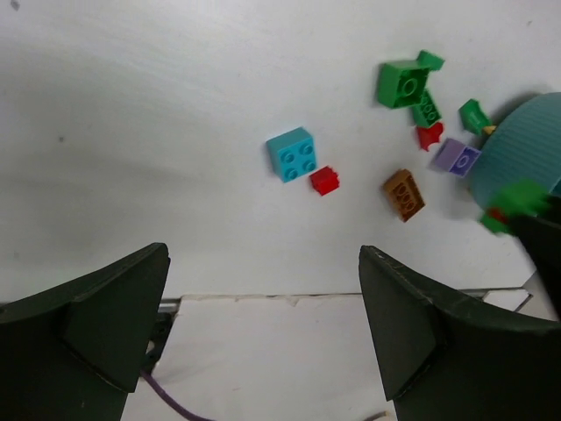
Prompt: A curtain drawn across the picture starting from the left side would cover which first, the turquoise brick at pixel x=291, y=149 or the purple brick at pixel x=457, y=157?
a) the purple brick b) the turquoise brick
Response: b) the turquoise brick

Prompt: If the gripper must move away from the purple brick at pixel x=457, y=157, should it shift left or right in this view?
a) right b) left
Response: b) left

